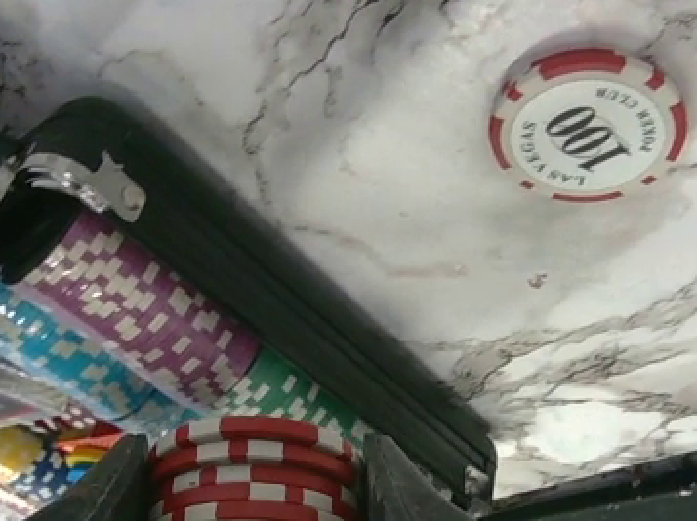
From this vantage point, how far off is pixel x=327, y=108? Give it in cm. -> approximately 19.1 cm
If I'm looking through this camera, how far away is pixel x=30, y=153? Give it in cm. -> approximately 18.2 cm
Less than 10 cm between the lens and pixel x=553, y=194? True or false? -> false
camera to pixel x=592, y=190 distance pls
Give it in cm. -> approximately 18.5 cm
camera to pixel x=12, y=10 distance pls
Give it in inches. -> approximately 7.4 in
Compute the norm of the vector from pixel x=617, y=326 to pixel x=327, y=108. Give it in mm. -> approximately 111 mm
